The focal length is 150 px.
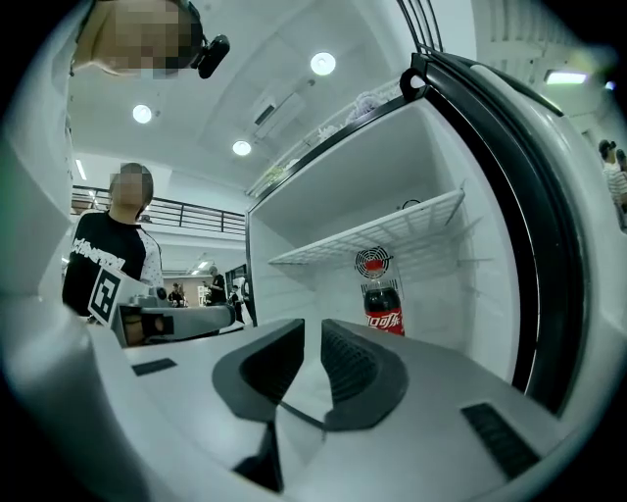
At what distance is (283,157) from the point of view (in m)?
3.882

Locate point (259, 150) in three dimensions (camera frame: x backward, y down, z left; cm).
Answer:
(-386.3, -294.9, 165.8)

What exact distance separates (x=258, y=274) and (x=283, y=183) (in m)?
0.192

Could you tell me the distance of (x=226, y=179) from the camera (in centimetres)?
433.2

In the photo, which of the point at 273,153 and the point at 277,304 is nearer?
the point at 277,304

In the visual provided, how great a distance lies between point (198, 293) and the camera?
4612mm

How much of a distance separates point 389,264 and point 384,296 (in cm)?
11.4

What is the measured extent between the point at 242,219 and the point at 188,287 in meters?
3.285

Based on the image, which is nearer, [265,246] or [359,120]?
[359,120]

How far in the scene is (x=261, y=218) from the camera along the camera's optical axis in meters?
0.338

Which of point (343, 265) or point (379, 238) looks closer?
point (379, 238)

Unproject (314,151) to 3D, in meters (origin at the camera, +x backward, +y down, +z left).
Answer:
(-0.211, -0.153, -0.002)

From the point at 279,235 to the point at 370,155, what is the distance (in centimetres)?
27.2

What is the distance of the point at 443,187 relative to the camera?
168 mm

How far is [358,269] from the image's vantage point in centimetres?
36.1

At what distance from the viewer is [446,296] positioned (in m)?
0.231

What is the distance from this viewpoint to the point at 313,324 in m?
0.386

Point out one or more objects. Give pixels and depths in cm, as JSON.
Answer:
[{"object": "bottle", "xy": [382, 307], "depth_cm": 21.7}]
